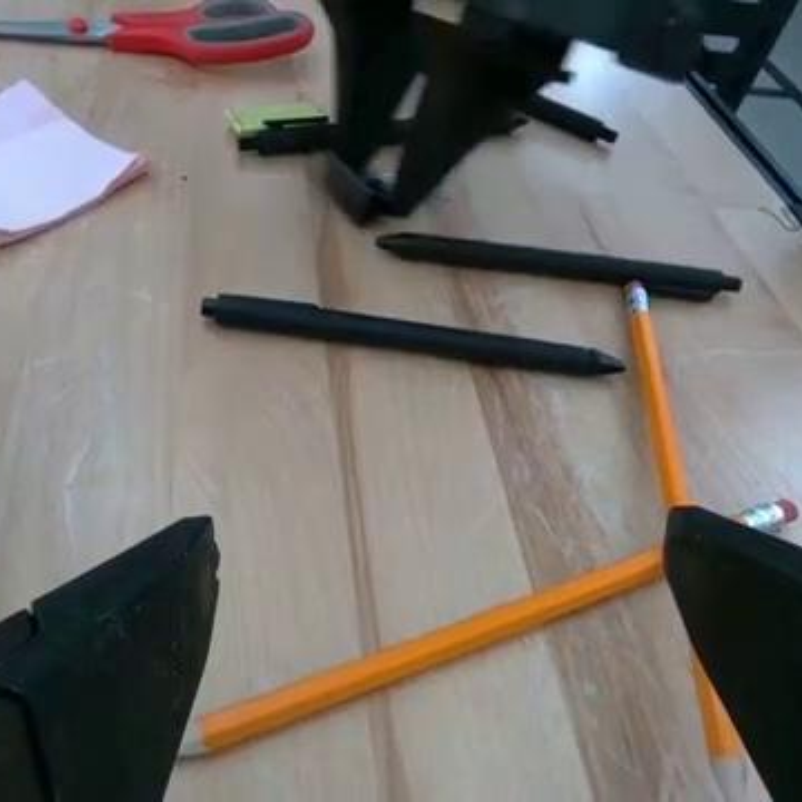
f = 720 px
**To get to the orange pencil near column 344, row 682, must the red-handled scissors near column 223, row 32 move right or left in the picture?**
Right.

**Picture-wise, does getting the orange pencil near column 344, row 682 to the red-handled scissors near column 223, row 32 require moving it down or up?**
Up.

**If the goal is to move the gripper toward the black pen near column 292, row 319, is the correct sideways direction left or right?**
Left.

